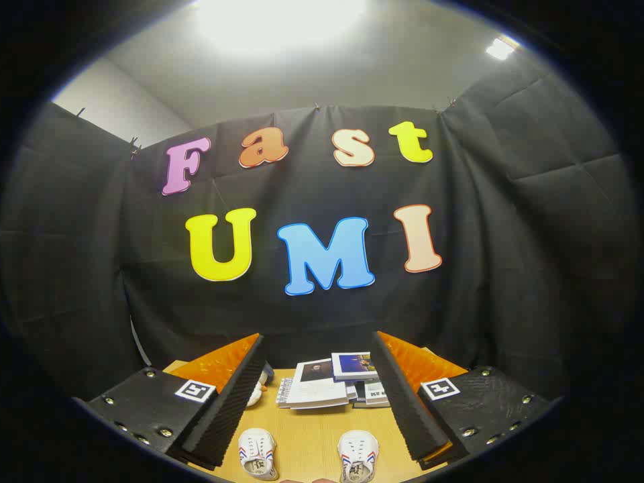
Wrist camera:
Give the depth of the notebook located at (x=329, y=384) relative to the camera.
approx. 49.7 centimeters

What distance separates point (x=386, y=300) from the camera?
approx. 82.4 centimeters

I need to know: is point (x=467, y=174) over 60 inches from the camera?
nope

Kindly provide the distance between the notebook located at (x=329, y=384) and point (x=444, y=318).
approx. 61.9 centimeters

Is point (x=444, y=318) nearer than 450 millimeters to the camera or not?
nope

